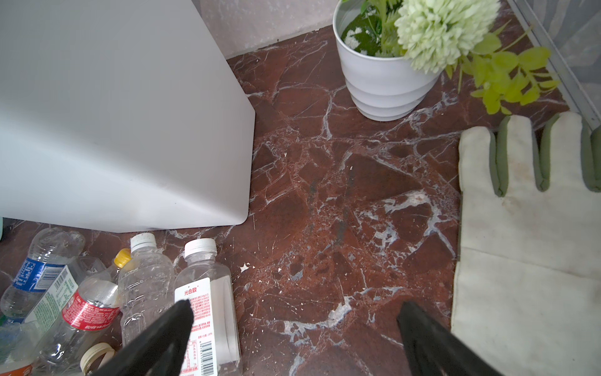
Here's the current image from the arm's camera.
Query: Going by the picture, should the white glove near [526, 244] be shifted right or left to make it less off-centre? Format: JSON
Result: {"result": "left"}
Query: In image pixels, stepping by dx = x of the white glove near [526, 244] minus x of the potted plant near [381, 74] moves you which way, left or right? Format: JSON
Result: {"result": "right"}
